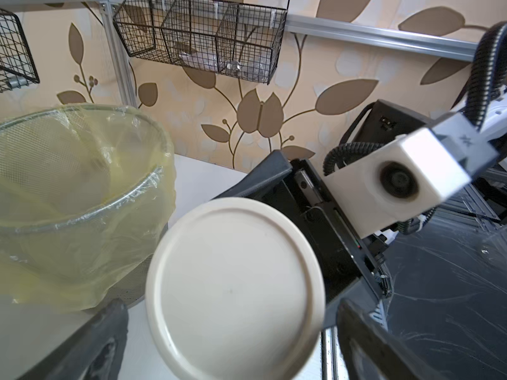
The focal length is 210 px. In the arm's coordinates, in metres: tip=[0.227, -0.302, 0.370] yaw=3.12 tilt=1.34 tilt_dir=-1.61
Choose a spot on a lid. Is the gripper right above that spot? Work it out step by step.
Lid: at (234, 286)
Spot straight below the gripper: (232, 310)
Gap right in the picture ≈ 0.000 m
Gap up in the picture ≈ 0.007 m
Picture right, in the arm's axes = (cos(yaw), sin(yaw)) = (cos(3.12), sin(3.12)) = (-1.000, 0.022)
Picture up, in the arm's axes = (-sin(yaw), cos(yaw)) = (-0.022, -1.000)
Move = gap right × picture right + gap up × picture up = 0.000 × (-1.000, 0.022) + 0.007 × (-0.022, -1.000) = (0.000, -0.007) m
Target = tip + move = (0.227, -0.302) + (0.000, -0.007) = (0.227, -0.309) m
Distance to move = √(0.000² + (-0.007)²) = 0.007 m
Lined up (within 0.02 m)? 0.007 < 0.02, so yes
